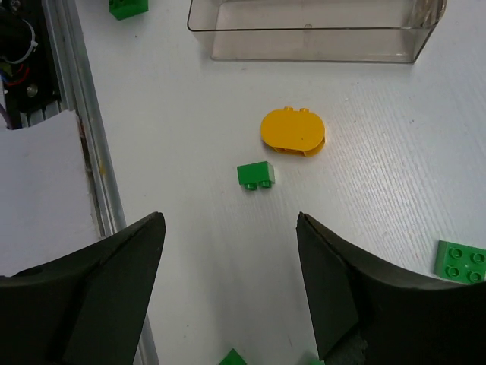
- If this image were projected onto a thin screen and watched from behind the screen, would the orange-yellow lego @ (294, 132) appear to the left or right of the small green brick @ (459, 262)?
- right
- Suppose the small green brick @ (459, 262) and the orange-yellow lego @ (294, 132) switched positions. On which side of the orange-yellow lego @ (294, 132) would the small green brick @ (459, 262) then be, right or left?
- left
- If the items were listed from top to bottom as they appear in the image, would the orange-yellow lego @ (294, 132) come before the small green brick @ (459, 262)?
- yes
